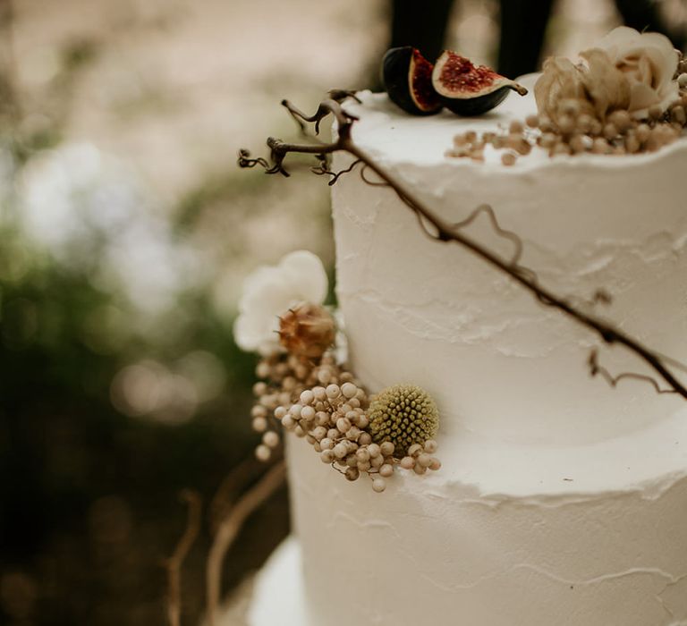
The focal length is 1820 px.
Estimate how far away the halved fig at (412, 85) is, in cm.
63.4
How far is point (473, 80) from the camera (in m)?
0.63
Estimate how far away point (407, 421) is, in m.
0.62
